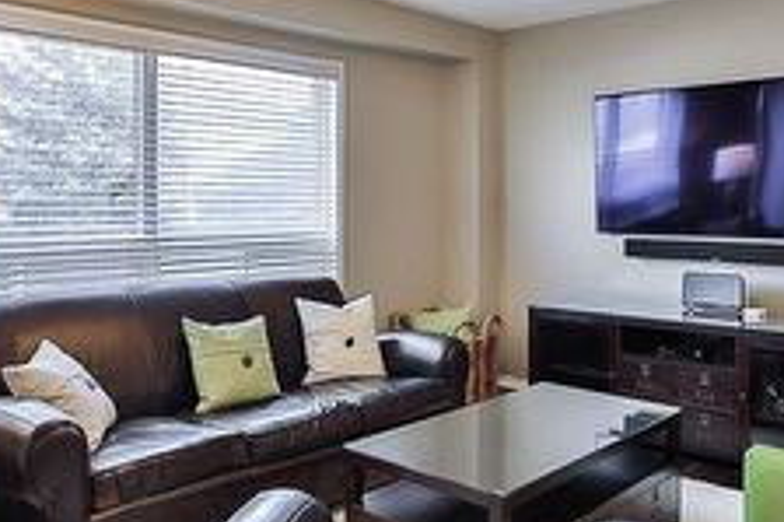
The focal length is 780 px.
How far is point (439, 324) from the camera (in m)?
4.555
